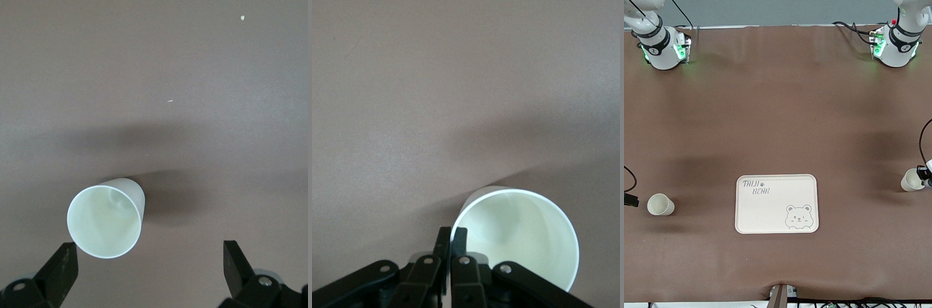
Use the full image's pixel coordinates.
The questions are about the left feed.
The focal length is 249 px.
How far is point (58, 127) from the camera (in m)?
0.324
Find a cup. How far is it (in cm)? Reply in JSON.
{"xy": [104, 221], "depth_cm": 29.5}
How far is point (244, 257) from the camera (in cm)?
12.6
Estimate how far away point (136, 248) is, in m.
0.336
